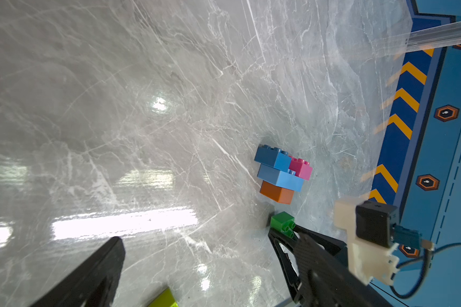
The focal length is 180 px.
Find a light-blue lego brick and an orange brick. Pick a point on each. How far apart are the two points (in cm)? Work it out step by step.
Light-blue lego brick: pixel (279, 178), depth ≈ 22.8 cm
Orange brick: pixel (281, 195), depth ≈ 23.8 cm
Offset in the image plane ≈ 2.3 cm
Depth offset = 23.8 − 22.8 = 1.0 cm
Distance = √(offset in the image plane² + depth offset²) = √(2.3² + 1.0²) = 2.5 cm
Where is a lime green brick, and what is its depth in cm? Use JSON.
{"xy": [167, 297], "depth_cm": 18.9}
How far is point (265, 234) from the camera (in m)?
0.287
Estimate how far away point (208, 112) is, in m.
0.189
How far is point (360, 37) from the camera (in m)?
0.362
